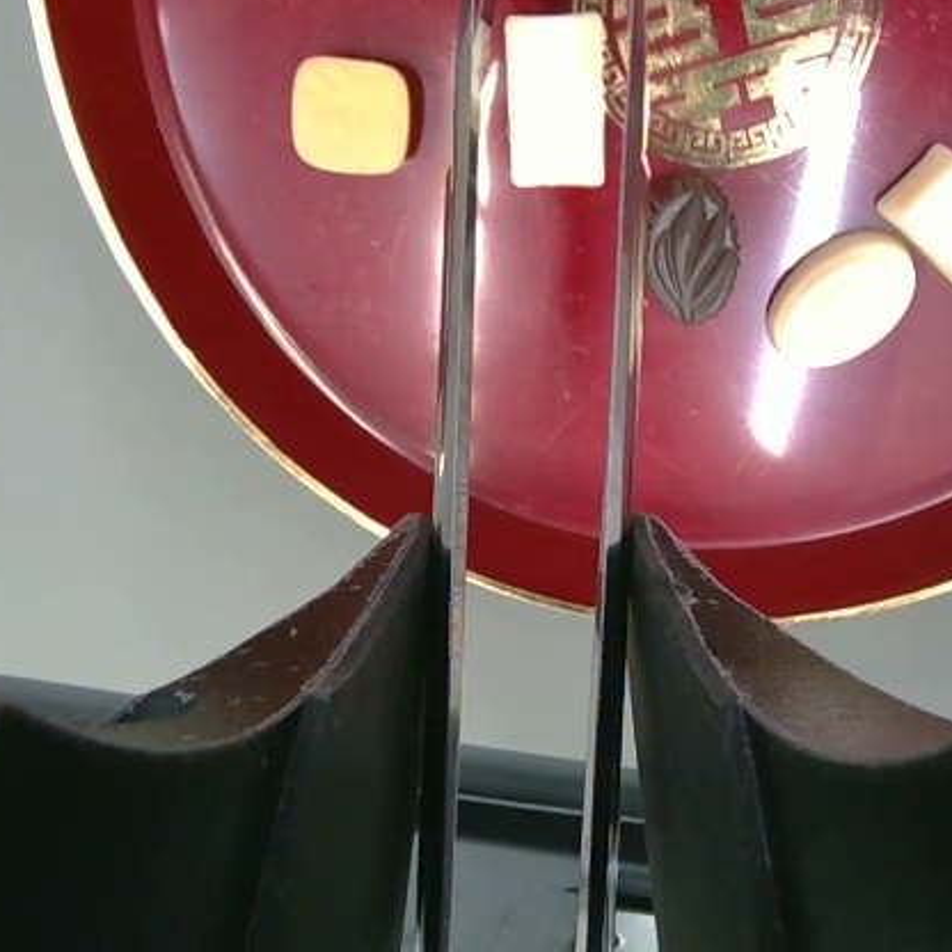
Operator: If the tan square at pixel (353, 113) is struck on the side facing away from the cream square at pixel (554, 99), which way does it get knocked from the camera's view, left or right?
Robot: Right.
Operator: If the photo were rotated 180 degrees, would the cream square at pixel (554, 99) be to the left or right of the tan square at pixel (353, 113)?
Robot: Left.
